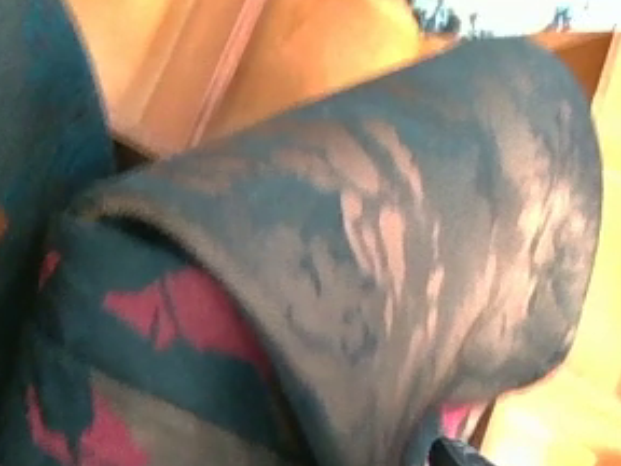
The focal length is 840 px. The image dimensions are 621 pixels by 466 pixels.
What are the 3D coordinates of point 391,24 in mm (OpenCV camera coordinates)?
(21, -54, 231)

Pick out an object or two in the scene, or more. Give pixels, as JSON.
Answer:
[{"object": "tie", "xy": [324, 324]}]

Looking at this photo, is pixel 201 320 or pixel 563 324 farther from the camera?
pixel 563 324

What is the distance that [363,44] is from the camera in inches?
8.89

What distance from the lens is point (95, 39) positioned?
0.190 meters

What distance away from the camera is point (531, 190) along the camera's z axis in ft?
0.429

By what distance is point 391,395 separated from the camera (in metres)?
0.111

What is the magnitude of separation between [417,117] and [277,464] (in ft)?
0.173

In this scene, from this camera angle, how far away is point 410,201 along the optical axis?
11.4 cm

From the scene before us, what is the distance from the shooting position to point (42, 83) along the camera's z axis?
0.098 m

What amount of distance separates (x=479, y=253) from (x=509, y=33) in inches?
1.64

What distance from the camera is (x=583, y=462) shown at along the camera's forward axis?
0.244 m

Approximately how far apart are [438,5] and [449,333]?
5.3 cm

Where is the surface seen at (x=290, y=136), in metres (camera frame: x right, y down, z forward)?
(-0.003, -0.013, 0.116)

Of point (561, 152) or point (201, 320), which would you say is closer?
point (201, 320)

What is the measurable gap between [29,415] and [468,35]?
0.303 ft

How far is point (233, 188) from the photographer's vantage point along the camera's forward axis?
0.103 meters

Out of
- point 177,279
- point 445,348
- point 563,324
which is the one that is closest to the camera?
point 177,279
